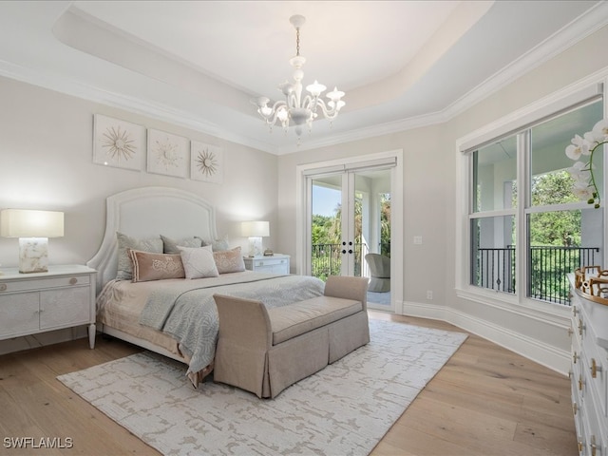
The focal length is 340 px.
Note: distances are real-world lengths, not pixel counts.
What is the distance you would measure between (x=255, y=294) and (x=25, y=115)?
2800 mm

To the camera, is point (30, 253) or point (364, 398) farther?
point (30, 253)

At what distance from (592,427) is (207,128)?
4.83 meters

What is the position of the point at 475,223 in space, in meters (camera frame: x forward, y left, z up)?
(3.96, -2.01, 0.05)

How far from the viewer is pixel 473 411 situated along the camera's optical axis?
6.94ft

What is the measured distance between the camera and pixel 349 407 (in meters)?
2.16

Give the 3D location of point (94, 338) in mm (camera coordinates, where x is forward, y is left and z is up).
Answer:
(3250, 2012, -1063)

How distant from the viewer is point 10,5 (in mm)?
2359

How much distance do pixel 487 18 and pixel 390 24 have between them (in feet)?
2.63

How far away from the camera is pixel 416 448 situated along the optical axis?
5.78ft

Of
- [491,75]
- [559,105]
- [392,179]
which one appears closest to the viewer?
[559,105]

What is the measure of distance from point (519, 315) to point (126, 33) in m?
4.47

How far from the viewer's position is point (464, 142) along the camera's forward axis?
393cm

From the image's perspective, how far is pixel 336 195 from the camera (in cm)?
543

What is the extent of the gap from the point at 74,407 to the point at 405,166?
429cm

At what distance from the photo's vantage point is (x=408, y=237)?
4613mm

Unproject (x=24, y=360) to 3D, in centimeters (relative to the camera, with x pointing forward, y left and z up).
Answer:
(291, 241, -114)

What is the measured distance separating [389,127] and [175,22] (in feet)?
9.81

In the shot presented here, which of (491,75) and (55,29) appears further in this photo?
(491,75)

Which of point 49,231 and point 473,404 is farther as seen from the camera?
point 49,231

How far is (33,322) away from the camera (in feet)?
9.30

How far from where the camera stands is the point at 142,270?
3.35 meters

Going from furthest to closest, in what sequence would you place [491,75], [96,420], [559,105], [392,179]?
[392,179], [491,75], [559,105], [96,420]
